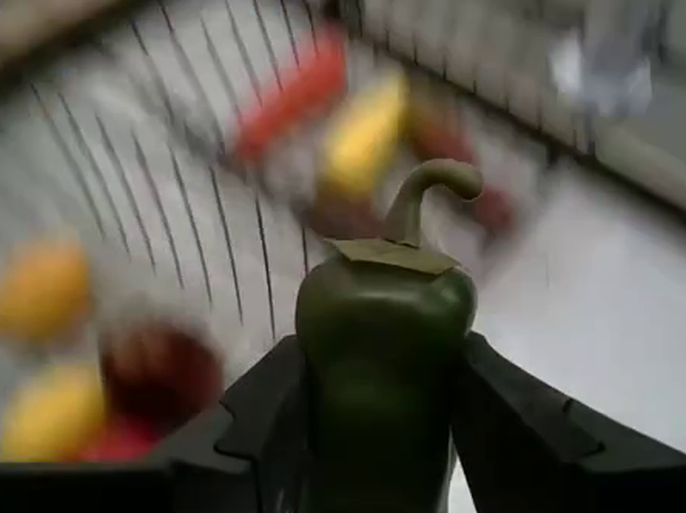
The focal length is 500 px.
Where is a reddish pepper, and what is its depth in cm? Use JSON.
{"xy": [312, 88], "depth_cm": 42.7}
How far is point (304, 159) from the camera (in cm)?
41.9
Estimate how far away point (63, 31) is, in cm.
53.5
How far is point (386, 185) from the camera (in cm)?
39.5
